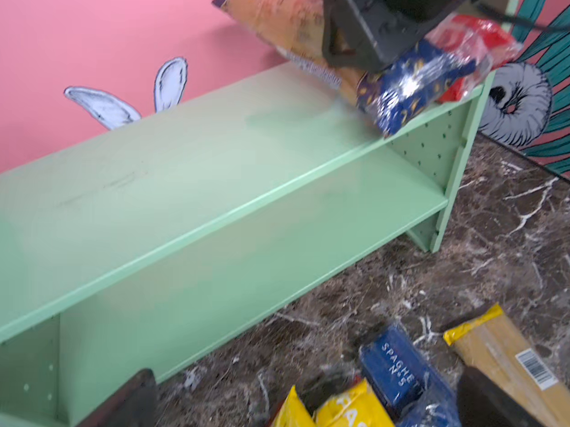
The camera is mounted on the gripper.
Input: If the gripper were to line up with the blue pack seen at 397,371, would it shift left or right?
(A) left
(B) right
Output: B
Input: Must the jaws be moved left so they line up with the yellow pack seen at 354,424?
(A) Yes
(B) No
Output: B
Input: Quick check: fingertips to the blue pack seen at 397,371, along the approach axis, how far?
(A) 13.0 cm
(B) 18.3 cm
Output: B
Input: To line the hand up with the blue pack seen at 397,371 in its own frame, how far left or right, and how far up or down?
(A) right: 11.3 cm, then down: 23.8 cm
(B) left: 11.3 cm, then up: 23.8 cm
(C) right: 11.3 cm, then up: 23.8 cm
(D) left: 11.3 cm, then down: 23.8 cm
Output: A
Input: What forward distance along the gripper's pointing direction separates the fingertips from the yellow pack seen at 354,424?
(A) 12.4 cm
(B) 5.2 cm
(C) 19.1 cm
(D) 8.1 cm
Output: A
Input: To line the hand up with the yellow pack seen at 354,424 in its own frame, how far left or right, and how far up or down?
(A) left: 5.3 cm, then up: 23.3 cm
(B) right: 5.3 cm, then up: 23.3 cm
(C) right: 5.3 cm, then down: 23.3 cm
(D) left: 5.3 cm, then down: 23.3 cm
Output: C
